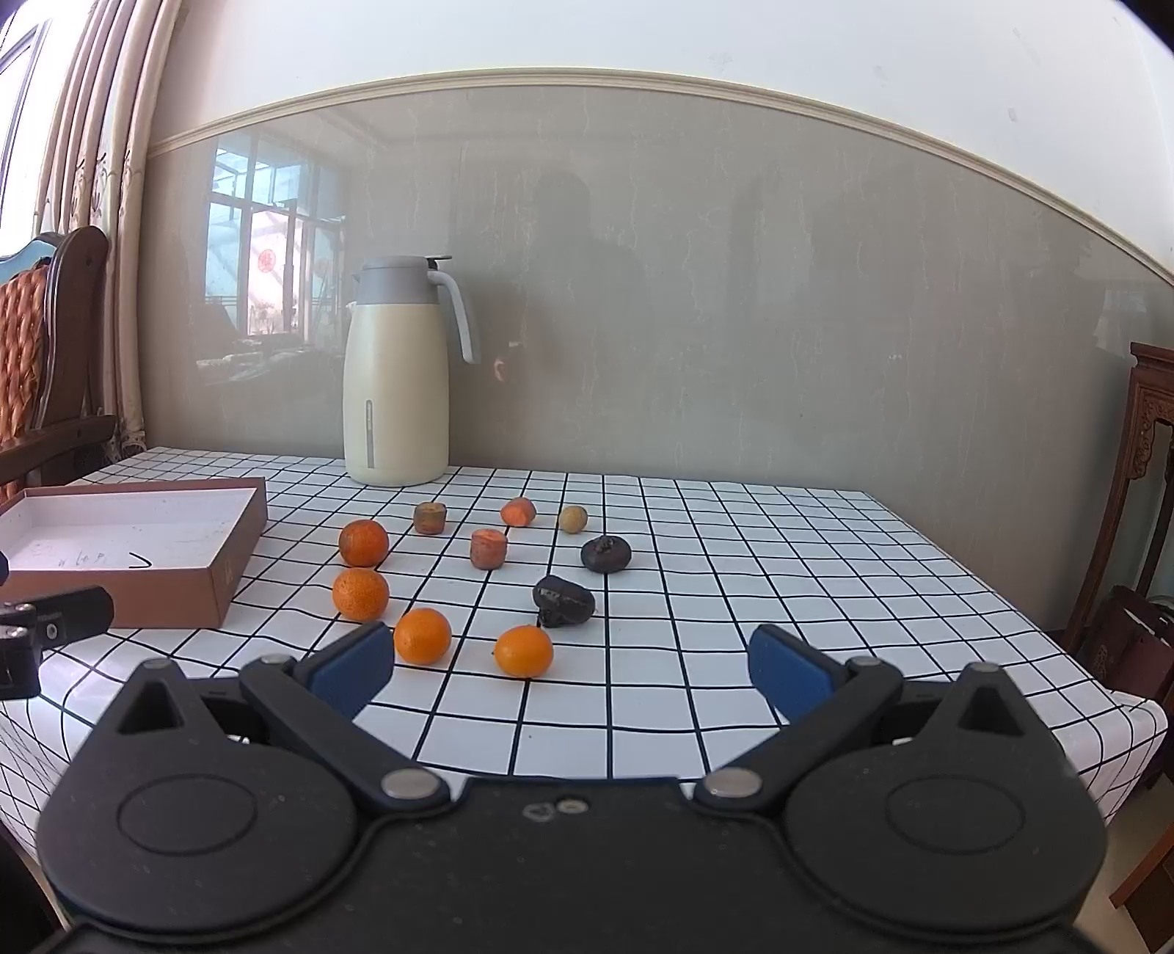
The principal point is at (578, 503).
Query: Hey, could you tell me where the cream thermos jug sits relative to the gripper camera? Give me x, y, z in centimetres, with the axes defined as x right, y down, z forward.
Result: [-20.2, -16.6, 58.4]
